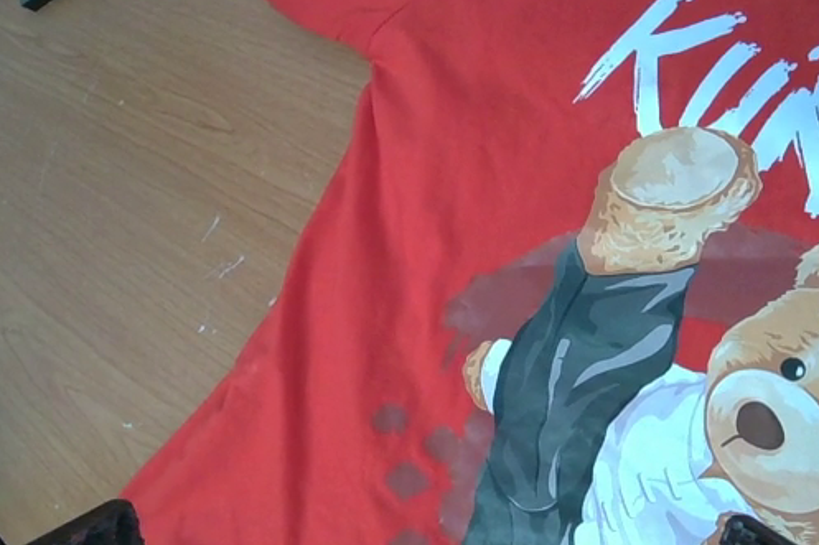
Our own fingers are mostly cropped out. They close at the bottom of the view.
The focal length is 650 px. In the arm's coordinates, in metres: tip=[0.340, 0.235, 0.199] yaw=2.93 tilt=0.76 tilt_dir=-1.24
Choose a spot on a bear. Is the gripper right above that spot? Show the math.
Bear: pixel (804, 433)
Spot straight below the gripper: (637, 454)
Error right in the picture ≈ 0.060 m
Error up in the picture ≈ 0.009 m
Picture right, in the arm's axes = (cos(yaw), sin(yaw)) = (cos(2.93), sin(2.93)) = (-0.978, 0.210)
Picture up, in the arm's axes = (-sin(yaw), cos(yaw)) = (-0.210, -0.978)
Move = error right * picture right + error up * picture up = 0.060 * (-0.978, 0.210) + 0.009 * (-0.210, -0.978) = (-0.061, 0.004) m
Target = tip + move = (0.340, 0.235) + (-0.061, 0.004) = (0.279, 0.239) m
Distance to move = sqrt((-0.061)^2 + 0.004^2) = 0.061 m
Lined up (within 0.02 m)? 0.061 >= 0.02, so no
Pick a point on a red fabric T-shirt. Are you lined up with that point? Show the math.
Red fabric T-shirt: pixel (307, 506)
Spot straight below the gripper: (637, 454)
Error right in the picture ≈ -0.161 m
Error up in the picture ≈ -0.030 m
Picture right, in the arm's axes = (cos(yaw), sin(yaw)) = (cos(2.93), sin(2.93)) = (-0.978, 0.210)
Picture up, in the arm's axes = (-sin(yaw), cos(yaw)) = (-0.210, -0.978)
Move = error right * picture right + error up * picture up = -0.161 * (-0.978, 0.210) + (-0.030) * (-0.210, -0.978) = (0.164, -0.004) m
Target = tip + move = (0.340, 0.235) + (0.164, -0.004) = (0.504, 0.231) m
Distance to move = sqrt(0.164^2 + (-0.004)^2) = 0.164 m
Lined up (within 0.02 m)? 0.164 >= 0.02, so no
